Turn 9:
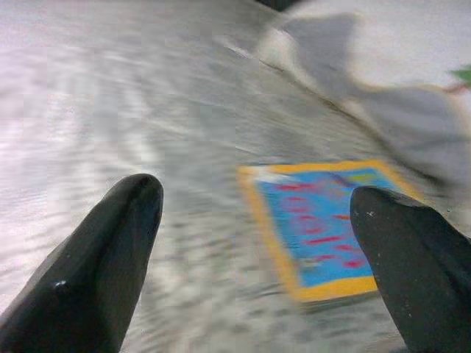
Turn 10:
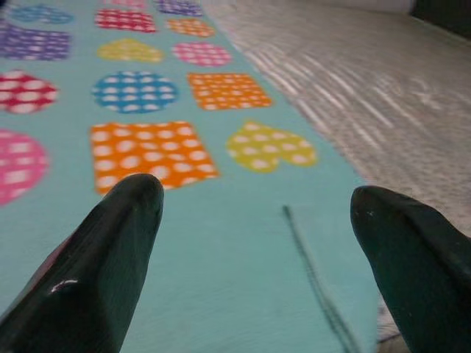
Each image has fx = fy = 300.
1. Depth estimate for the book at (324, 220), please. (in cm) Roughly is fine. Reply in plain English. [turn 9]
Looks like 28 cm.
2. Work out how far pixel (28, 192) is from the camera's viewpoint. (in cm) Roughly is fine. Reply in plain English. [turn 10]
29 cm, roughly.
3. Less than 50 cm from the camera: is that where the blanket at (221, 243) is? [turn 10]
yes
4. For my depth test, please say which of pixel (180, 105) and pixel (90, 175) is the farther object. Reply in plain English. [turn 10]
The farther one is pixel (180, 105).
